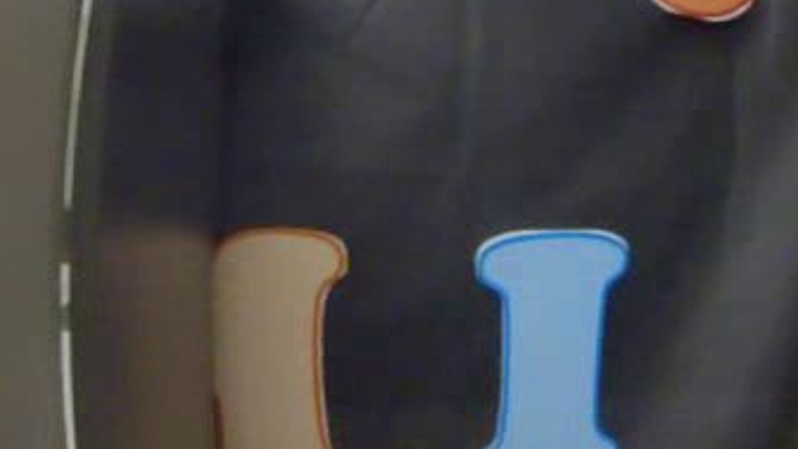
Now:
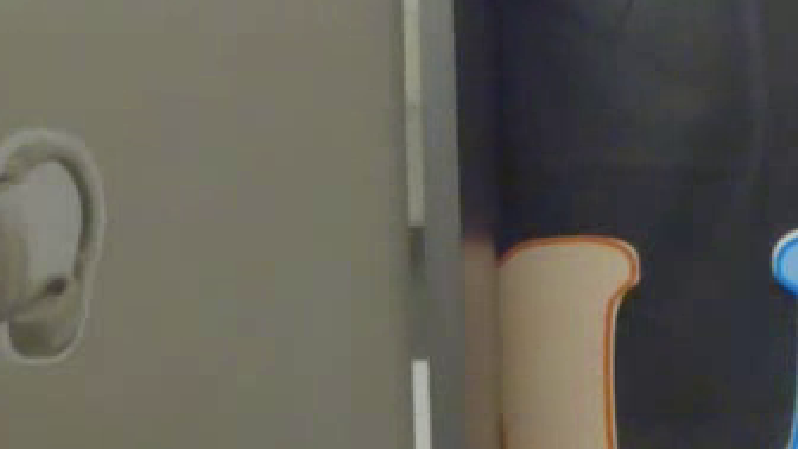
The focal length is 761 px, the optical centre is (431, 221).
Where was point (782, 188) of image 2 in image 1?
[488, 196]
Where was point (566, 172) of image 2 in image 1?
[284, 169]
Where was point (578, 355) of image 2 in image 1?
[288, 340]
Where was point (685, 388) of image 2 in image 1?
[389, 378]
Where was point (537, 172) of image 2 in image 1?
[257, 168]
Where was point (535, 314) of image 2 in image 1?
[246, 300]
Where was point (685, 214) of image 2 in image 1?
[395, 215]
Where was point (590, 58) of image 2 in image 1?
[318, 66]
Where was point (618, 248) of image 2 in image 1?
[328, 242]
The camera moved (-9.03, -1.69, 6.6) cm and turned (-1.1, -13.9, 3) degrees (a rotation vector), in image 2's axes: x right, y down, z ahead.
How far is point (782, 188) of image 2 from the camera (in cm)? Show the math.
In image 1: (488, 196)
Lens distortion: too large to triangulate
Estimated depth ≈ 65.9 cm
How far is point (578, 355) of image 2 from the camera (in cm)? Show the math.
In image 1: (288, 340)
Lens distortion: too large to triangulate
Estimated depth ≈ 68.7 cm
